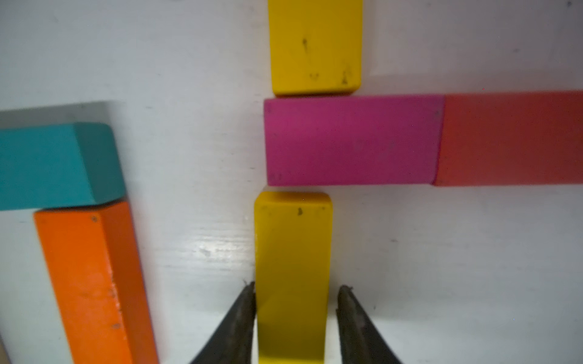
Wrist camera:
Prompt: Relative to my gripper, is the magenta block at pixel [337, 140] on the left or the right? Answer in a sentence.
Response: Horizontally, the magenta block at pixel [337, 140] is offset from the gripper to the right.

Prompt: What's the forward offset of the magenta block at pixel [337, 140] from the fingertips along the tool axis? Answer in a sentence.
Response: The fingertips would draw even with the magenta block at pixel [337, 140] after a forward move of 0.01 m.

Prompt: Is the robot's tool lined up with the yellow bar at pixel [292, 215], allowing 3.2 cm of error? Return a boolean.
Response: false

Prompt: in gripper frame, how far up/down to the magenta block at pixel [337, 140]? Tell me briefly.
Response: Move 0.07 m up.

